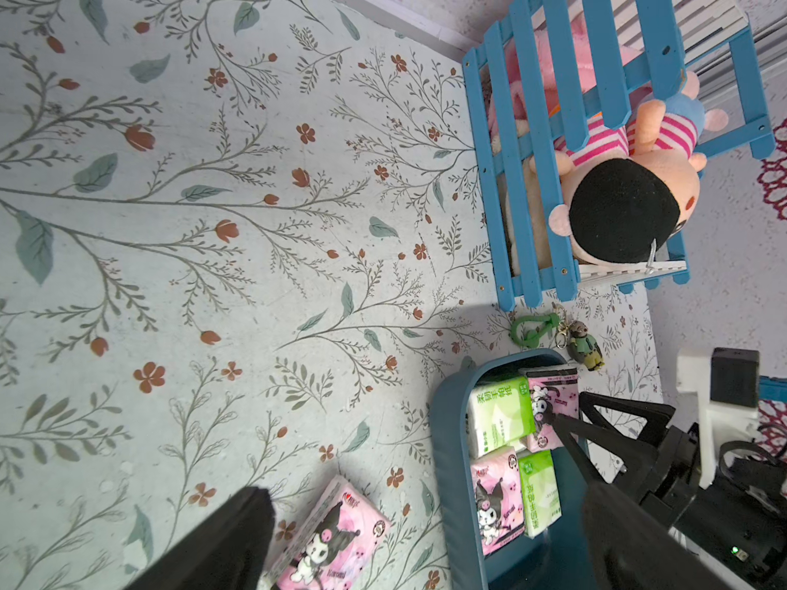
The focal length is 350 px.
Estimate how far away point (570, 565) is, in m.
0.378
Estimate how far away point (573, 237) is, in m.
0.343
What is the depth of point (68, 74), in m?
0.224
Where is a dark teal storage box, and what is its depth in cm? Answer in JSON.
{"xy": [534, 580], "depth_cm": 36.9}
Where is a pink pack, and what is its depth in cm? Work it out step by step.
Pixel: (321, 563)
Endpoints: (298, 530), (361, 570)
Size in pixels = √((361 - 298)² + (570 - 530)²) = 75 px
Real size ≈ 5.4 cm
Depth = focal length · real size / size in pixels = 350 · 5.4 / 75 = 25.2 cm
